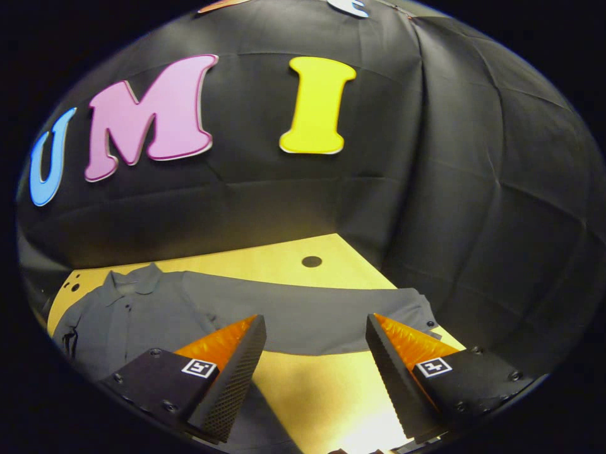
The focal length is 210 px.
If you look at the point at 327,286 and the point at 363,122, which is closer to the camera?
the point at 327,286

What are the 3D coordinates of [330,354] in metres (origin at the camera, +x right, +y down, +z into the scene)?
(0.041, 0.228, 0.259)

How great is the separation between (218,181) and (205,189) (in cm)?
4.0

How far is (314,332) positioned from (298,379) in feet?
0.350

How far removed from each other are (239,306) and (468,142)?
2.522 ft

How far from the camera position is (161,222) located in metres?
0.460

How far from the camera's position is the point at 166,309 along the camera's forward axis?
332 millimetres

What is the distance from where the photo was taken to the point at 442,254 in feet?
1.723

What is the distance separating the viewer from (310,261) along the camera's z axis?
1.761 ft

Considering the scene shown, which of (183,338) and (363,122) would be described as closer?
(183,338)

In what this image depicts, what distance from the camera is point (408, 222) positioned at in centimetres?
60.4

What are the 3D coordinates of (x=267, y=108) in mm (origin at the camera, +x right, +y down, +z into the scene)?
(-91, -329, 409)

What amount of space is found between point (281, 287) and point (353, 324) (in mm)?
188

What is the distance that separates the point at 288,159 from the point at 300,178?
73 mm

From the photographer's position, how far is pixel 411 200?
0.592 m

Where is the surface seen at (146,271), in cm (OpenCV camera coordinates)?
(-47.2, 14.5, 45.6)

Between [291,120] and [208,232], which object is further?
[208,232]

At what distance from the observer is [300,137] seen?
48.1cm

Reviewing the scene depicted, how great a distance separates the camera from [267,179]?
518mm

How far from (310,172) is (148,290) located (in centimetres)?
57.8

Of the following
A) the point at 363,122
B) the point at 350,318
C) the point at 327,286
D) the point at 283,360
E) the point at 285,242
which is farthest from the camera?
the point at 285,242

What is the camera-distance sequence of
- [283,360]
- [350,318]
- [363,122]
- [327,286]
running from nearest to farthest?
1. [283,360]
2. [350,318]
3. [327,286]
4. [363,122]

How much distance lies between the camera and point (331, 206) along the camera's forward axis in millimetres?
647
